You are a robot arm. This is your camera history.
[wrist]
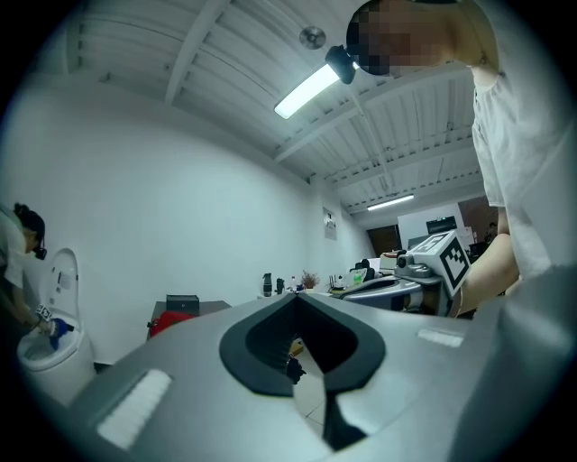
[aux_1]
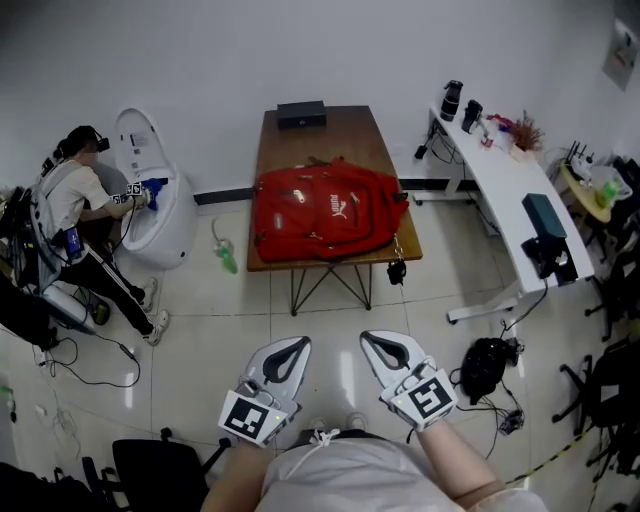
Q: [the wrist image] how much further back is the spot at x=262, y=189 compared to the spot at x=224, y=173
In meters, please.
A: Approx. 0.3 m.
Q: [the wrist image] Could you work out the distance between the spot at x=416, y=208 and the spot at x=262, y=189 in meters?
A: Approx. 3.9 m.
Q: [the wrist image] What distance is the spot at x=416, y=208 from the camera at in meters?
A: Approx. 2.9 m.
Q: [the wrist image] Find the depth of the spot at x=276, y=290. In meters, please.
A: Approx. 1.5 m.
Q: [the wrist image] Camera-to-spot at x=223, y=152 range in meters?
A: Approx. 1.4 m.
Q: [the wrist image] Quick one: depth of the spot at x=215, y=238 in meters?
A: Approx. 1.2 m.
